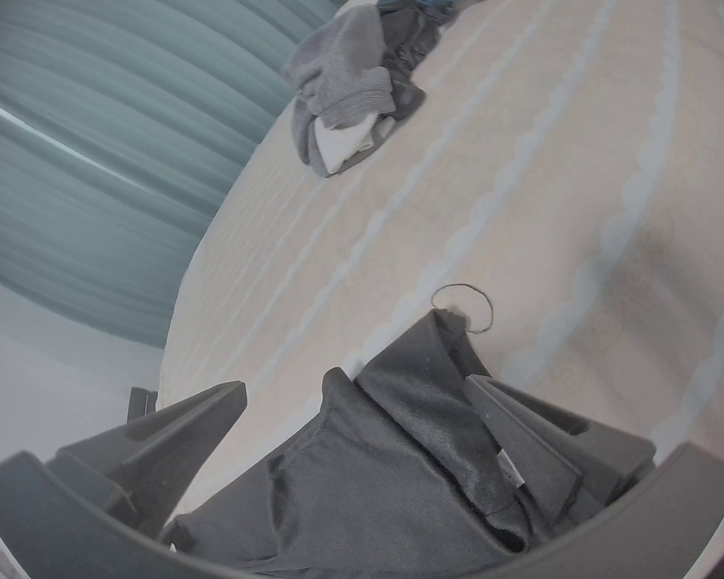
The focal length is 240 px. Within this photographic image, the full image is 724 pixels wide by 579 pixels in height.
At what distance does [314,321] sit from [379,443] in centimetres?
12.4

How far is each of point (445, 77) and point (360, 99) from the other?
0.112m

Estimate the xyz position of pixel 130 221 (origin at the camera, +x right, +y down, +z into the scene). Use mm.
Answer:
(-1478, -398, 1084)

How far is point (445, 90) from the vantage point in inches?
7.79

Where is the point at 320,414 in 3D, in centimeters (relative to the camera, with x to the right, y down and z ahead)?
(-3.2, 10.1, 18.0)

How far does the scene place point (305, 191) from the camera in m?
0.343

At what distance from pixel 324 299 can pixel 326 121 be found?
194 mm

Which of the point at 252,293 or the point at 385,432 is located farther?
the point at 252,293

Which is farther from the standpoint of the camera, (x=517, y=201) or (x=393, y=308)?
(x=393, y=308)

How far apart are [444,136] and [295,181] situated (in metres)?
0.292

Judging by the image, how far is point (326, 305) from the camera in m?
0.224

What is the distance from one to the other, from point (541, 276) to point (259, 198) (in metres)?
0.594

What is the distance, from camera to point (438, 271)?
0.511 feet

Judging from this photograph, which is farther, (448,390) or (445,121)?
(445,121)

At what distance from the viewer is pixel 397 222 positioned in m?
0.193

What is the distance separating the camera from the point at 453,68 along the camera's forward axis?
0.646 ft

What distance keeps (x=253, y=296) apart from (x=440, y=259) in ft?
0.989

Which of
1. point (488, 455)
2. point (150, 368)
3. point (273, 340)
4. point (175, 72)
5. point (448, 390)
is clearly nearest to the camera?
point (488, 455)

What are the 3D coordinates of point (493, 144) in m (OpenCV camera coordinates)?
(0.101, -0.106, 0.147)

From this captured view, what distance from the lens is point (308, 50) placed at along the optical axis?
216 mm

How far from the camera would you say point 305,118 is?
288mm

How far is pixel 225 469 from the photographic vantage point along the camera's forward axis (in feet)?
0.859

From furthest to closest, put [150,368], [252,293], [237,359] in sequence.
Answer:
[150,368] > [252,293] > [237,359]
